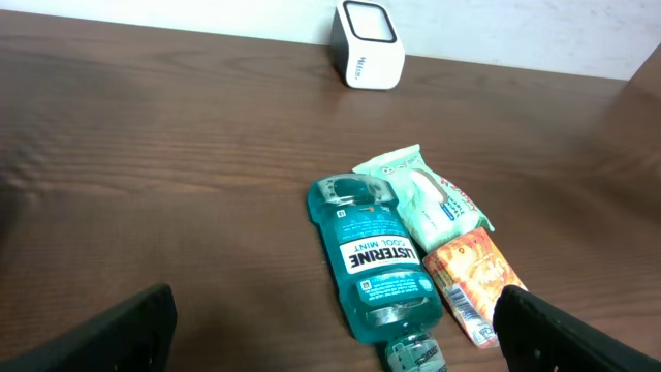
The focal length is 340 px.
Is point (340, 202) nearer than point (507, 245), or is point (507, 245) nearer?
point (340, 202)

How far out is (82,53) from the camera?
1.328 feet

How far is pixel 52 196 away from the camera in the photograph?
10.00 inches

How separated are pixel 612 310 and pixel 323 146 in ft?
1.017

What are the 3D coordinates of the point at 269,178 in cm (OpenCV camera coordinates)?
(-6.1, -0.8, 32.0)

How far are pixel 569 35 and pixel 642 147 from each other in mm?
294

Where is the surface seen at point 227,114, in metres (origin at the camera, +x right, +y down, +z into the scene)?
(-0.119, -0.082, 0.379)

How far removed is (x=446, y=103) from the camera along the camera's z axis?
0.520 m

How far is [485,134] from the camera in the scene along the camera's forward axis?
0.474m

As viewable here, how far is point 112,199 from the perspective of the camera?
0.263 m

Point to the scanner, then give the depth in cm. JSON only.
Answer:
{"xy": [370, 45], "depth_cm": 45.8}

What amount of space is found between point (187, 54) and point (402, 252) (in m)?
0.404

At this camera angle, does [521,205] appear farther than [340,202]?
Yes

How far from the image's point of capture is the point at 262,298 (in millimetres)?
233

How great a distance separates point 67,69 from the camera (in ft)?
1.227

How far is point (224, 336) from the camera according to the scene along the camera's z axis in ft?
0.688

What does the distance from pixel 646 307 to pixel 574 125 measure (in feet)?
1.195

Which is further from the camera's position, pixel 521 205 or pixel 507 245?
pixel 521 205
